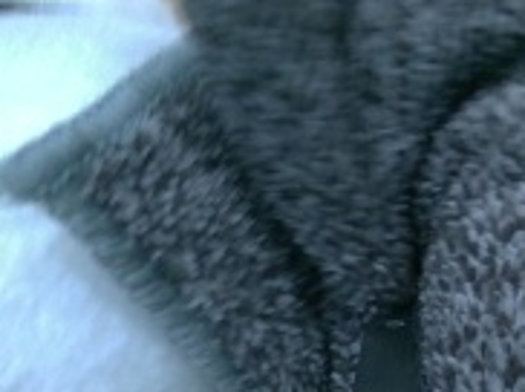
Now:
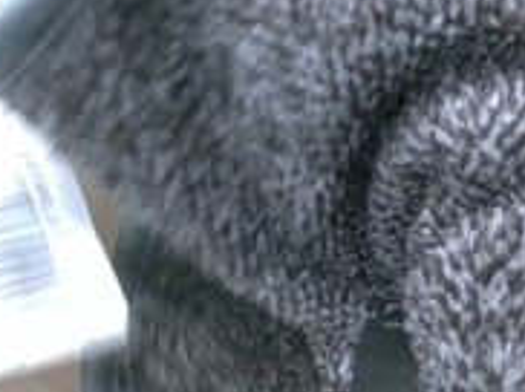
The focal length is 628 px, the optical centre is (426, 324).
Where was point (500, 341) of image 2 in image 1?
moved
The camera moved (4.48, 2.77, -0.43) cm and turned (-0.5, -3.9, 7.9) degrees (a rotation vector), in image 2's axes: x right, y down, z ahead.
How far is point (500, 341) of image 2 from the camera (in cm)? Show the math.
In image 1: it moved, so can't triangulate
Estimated depth ≈ 7.8 cm
